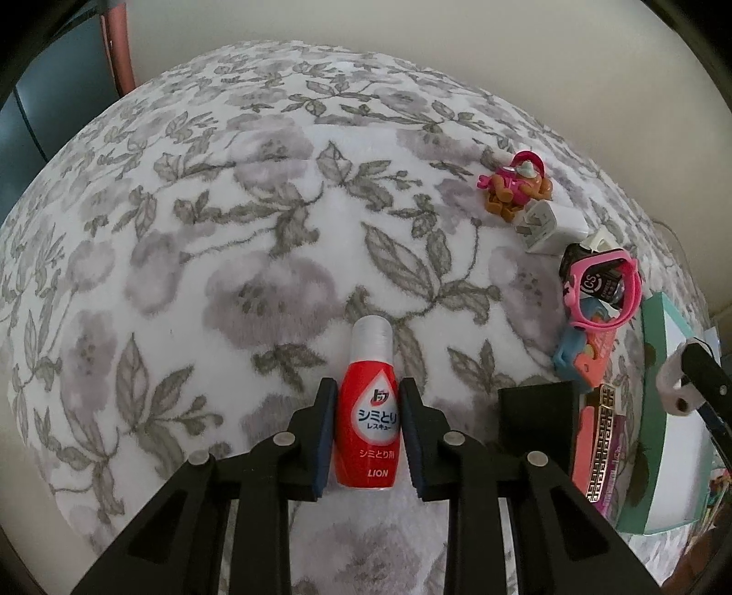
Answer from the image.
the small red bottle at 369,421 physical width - 2.3 cm
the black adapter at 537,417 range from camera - 10.7 cm
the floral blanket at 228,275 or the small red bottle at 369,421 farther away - The floral blanket
